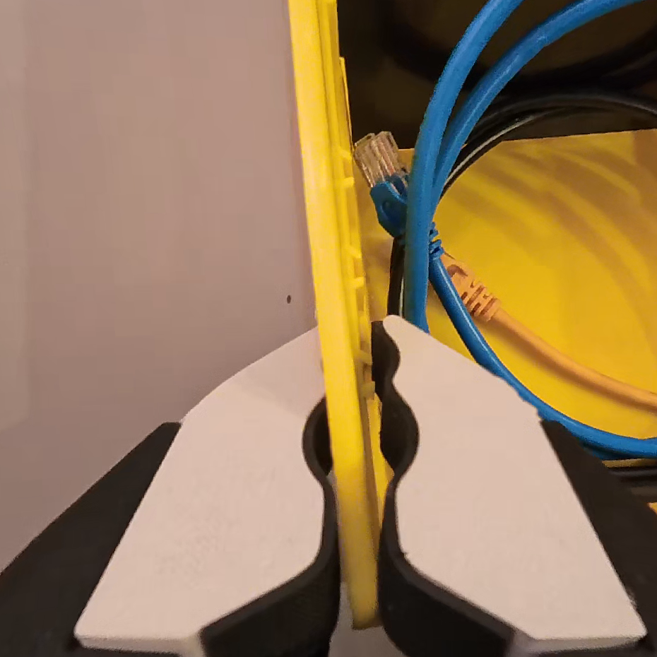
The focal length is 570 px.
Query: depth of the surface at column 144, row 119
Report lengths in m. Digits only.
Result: 0.222
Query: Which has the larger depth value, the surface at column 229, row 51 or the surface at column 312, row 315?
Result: surface at column 229, row 51
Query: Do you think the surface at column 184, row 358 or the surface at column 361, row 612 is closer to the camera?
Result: surface at column 361, row 612
